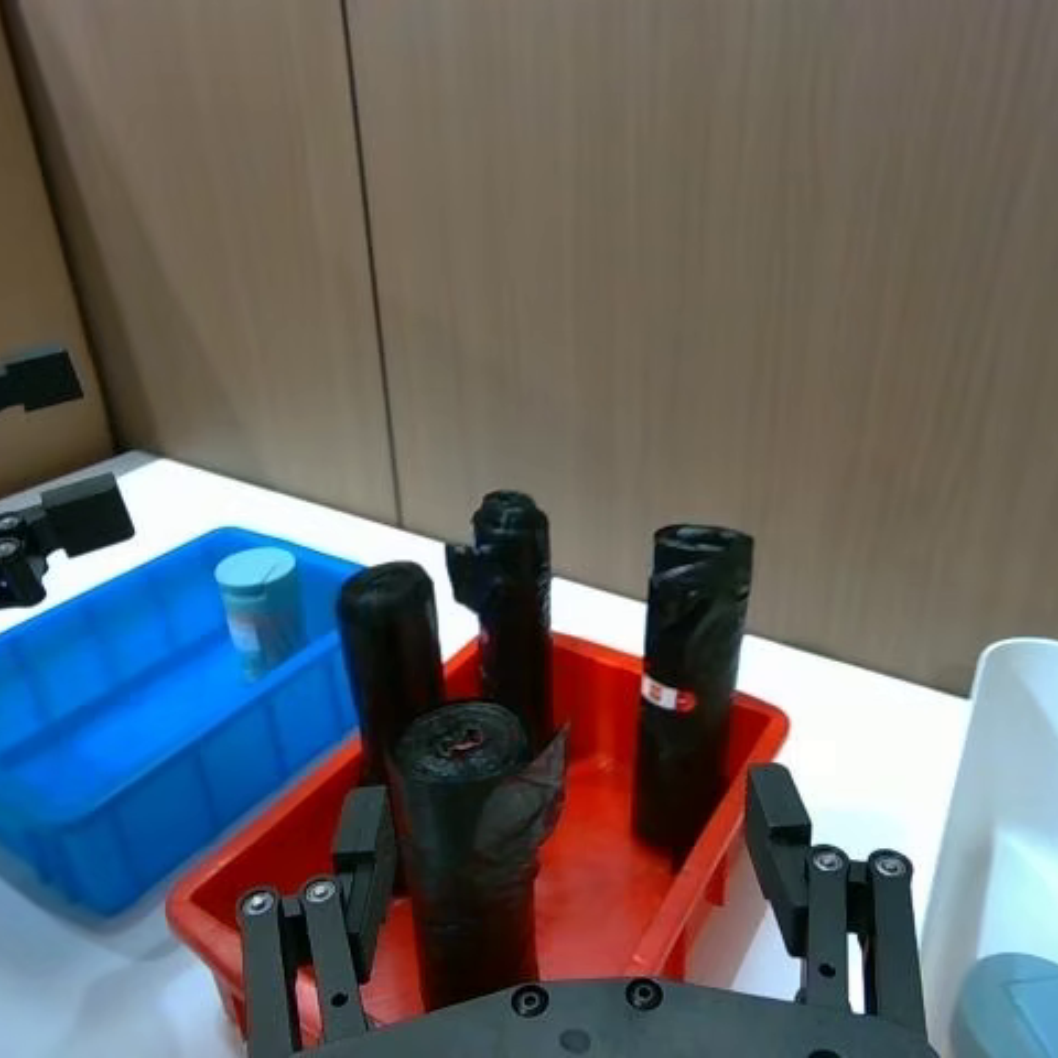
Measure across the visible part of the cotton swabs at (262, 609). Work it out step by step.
True size ≈ 4.4 cm
Edge pixels: (228, 619), (301, 599)
Size in the image = √((301 - 228)² + (619 - 599)²) = 76 px
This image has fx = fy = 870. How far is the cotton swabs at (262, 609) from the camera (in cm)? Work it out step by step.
Depth = focal length × true size / size in the image = 870 × 4.4 / 76 = 50.4 cm
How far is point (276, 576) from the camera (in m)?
0.526
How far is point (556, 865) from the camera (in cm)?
42.9
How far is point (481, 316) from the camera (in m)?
0.629
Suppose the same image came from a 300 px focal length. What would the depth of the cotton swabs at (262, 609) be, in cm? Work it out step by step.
Depth = focal length × true size / size in the image = 300 × 4.4 / 76 = 17.4 cm
